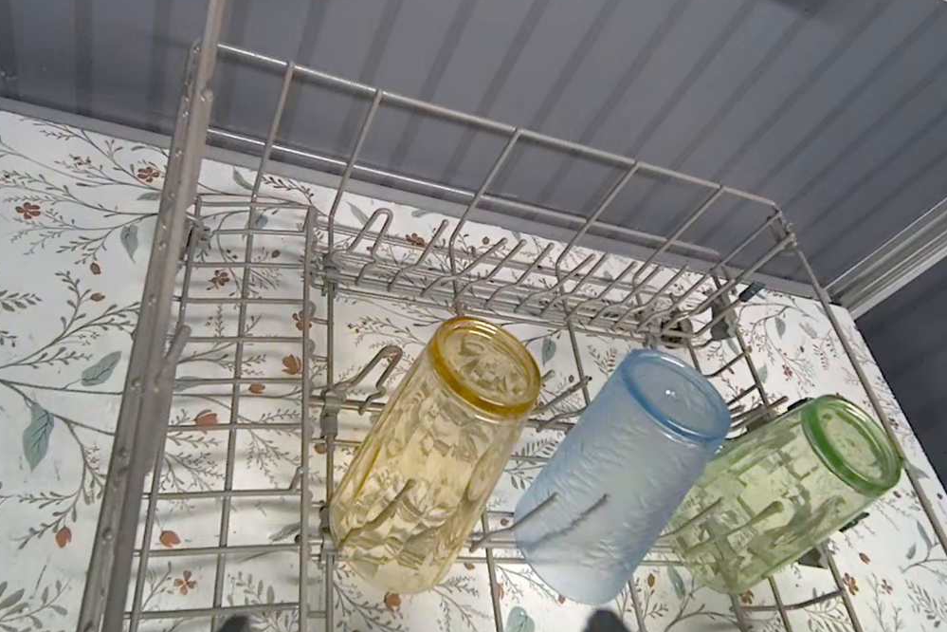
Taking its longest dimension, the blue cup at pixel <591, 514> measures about 152 millimeters.
